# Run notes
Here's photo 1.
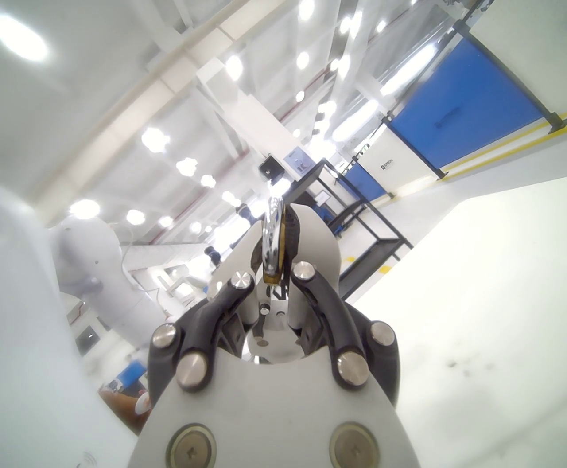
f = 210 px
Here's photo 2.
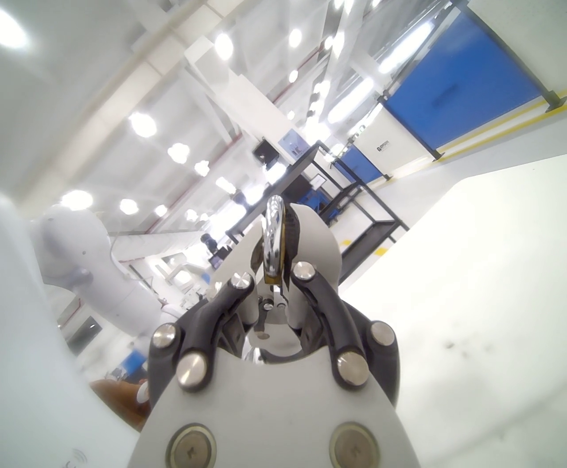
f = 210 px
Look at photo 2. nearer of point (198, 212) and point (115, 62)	Point (115, 62).
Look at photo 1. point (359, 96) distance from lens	5.40 m.
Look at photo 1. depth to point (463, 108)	1.98 m.
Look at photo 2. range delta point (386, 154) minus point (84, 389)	3.25 m.
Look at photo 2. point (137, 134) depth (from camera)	3.38 m.
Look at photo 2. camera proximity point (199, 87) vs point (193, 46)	Point (193, 46).
